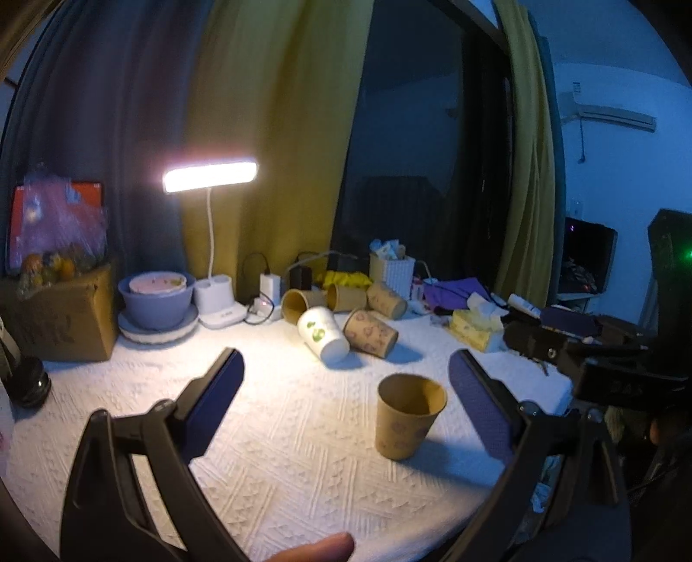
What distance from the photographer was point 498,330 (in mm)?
461

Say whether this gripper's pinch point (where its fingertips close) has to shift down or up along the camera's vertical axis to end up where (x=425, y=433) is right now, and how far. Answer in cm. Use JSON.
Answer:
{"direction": "down", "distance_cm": 11.9}

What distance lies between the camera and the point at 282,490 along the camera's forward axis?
18.9 centimetres

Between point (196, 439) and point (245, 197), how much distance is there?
1.711 feet

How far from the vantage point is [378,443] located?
0.246m

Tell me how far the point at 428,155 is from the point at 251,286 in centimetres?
99.8

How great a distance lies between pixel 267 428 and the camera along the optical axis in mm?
268

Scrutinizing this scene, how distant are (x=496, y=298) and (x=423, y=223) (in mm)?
561

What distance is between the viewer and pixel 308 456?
23.7 cm

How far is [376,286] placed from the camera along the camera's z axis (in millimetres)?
625

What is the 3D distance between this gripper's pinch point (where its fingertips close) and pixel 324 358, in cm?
29.1

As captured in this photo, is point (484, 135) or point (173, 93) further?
point (484, 135)

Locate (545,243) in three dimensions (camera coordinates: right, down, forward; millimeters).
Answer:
(969, -178, 1002)

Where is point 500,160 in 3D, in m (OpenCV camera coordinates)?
(0.778, -0.599, 1.058)

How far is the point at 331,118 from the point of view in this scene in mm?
518

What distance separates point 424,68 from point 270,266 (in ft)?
4.029

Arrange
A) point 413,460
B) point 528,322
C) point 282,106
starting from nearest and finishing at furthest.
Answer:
1. point 413,460
2. point 282,106
3. point 528,322

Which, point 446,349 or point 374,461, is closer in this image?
point 374,461

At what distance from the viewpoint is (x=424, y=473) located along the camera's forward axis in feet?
0.719

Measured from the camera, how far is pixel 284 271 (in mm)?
617

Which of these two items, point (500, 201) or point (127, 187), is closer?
point (127, 187)

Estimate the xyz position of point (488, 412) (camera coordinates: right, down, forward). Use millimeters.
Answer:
(51, 46, 75)

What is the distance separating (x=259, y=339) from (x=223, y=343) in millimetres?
68

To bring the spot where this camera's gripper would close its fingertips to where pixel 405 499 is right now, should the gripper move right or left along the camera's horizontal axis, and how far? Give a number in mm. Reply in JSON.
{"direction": "right", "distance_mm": 59}

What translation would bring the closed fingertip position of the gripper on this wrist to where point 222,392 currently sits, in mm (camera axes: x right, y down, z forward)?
(-48, 10, -40)

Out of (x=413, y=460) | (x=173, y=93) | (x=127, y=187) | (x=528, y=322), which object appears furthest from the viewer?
(x=528, y=322)

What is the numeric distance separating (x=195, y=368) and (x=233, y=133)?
429 mm
